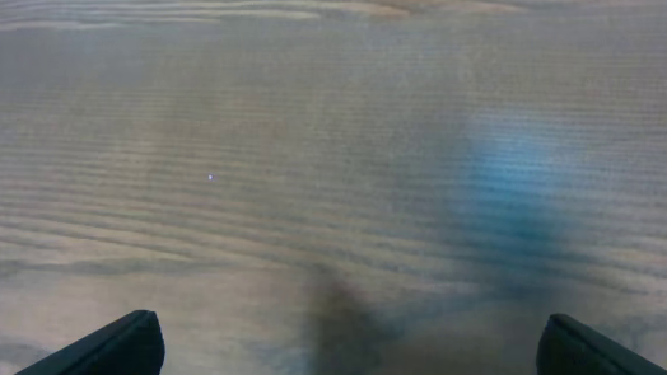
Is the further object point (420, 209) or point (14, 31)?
point (14, 31)

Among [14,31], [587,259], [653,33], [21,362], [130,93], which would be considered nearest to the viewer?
[587,259]

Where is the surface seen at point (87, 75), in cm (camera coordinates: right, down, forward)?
(-17.8, -8.1, 30.1)

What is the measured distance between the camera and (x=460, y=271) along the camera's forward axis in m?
0.18

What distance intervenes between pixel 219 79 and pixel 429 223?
0.17m

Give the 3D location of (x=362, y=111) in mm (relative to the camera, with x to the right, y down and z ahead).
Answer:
(17, -44, 240)

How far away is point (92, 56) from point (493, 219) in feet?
0.99

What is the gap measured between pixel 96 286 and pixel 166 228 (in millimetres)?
44

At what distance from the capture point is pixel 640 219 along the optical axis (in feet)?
0.59

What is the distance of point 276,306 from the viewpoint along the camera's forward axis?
19.1 centimetres

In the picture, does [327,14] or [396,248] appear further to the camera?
[327,14]

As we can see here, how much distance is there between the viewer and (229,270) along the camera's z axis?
205 millimetres

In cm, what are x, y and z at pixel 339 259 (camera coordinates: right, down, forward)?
(0.3, 3.5, 19.8)

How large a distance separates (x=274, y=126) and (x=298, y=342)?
12.4 cm

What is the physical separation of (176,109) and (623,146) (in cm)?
25.5

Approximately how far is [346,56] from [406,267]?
144mm

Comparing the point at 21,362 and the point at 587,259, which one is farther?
the point at 21,362

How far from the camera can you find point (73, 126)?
277 millimetres

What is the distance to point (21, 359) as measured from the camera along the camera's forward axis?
0.20 metres

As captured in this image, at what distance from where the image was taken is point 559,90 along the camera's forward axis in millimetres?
223

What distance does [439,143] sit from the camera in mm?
220

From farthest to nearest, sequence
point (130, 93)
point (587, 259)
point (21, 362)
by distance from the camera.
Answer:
point (130, 93)
point (21, 362)
point (587, 259)

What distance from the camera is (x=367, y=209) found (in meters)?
0.21
